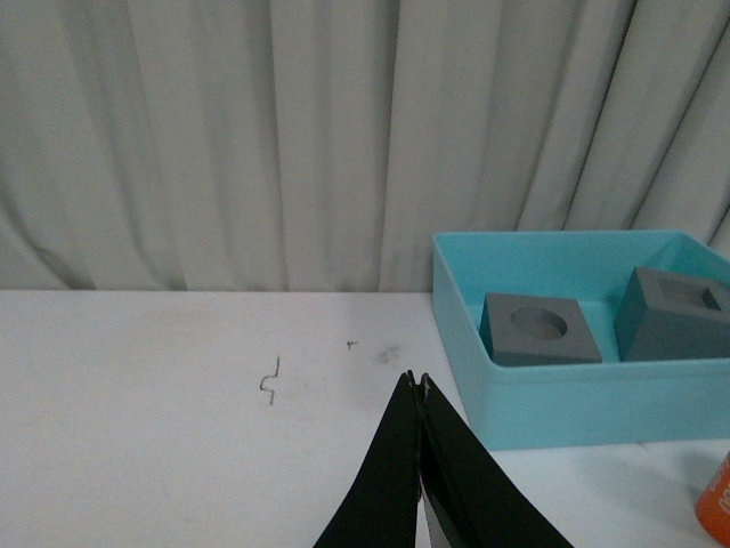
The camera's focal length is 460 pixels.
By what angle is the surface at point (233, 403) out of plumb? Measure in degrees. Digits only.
90
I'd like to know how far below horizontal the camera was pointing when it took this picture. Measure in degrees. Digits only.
31
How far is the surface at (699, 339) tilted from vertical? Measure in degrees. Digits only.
1
